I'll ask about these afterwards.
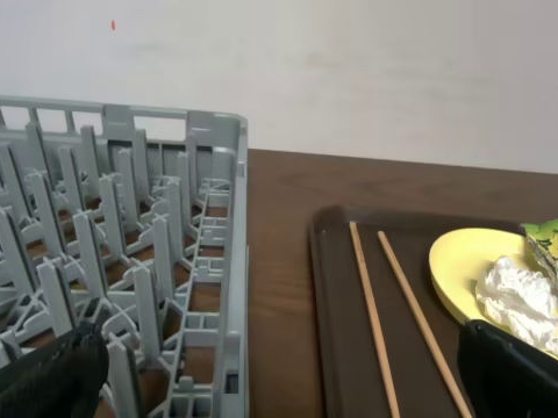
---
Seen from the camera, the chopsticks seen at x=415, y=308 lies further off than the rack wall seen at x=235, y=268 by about 12.0 cm.
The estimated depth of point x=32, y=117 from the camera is 42.6 cm.
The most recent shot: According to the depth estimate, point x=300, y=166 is 57.2 cm from the camera.
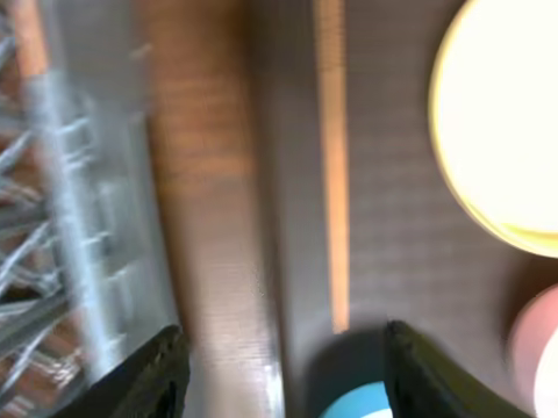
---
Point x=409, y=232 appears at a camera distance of 24.4 cm.
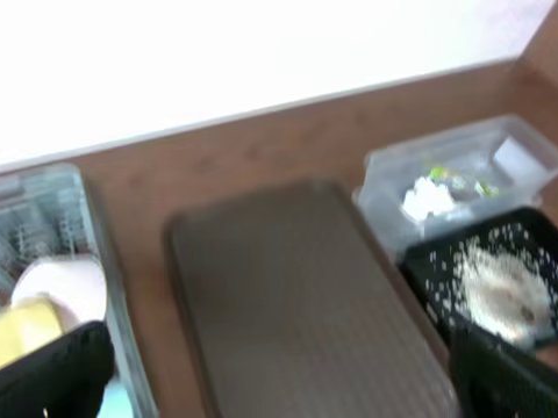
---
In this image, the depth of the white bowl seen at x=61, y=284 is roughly 37.5 cm.
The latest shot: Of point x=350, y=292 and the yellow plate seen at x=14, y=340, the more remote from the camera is point x=350, y=292.
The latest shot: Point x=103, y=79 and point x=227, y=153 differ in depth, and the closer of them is point x=103, y=79.
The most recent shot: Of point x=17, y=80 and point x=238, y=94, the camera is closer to point x=17, y=80.
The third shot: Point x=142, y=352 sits 45.7 cm from the camera.
